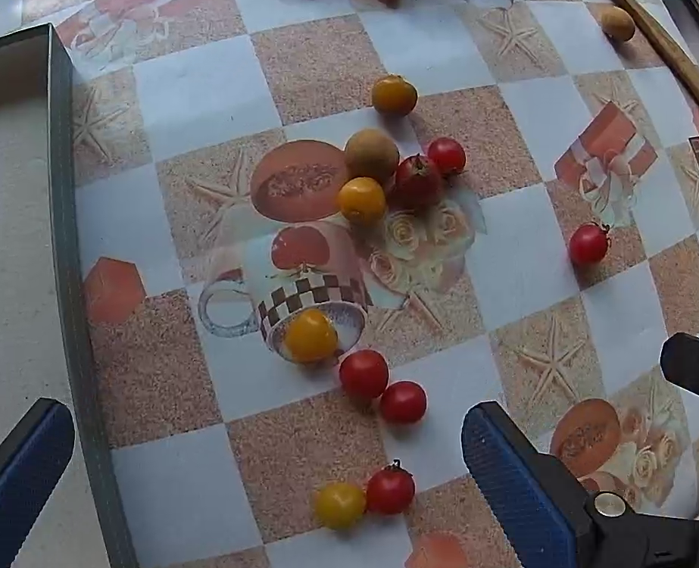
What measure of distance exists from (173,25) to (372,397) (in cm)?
22.1

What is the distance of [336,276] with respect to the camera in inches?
8.40

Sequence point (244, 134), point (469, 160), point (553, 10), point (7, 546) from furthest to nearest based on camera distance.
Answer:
point (553, 10), point (469, 160), point (244, 134), point (7, 546)

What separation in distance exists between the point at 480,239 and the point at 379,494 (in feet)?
0.426

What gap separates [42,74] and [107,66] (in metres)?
0.039

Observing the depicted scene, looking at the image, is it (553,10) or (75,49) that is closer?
(75,49)

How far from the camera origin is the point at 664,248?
0.257 metres

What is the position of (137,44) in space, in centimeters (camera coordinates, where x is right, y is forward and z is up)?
(-11.2, 21.3, 13.3)

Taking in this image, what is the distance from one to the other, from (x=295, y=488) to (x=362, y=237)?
11.9 cm

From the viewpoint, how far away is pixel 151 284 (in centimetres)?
19.7

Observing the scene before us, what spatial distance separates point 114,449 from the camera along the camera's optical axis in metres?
0.182

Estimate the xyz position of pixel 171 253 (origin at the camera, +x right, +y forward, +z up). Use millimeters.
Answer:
(-80, 201, 14)

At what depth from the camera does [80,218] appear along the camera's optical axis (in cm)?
19.4

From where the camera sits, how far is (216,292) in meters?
0.202

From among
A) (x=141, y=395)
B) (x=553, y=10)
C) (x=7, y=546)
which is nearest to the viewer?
(x=7, y=546)

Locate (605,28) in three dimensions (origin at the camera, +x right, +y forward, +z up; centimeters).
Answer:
(20.2, 27.5, 18.4)

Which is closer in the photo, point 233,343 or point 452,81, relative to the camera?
point 233,343

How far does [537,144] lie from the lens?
247 millimetres

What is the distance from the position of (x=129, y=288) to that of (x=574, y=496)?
19.0cm

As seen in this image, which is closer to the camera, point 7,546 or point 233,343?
point 7,546

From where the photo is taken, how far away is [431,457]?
209 mm

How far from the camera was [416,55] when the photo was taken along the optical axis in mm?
242

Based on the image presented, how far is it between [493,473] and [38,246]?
209 mm
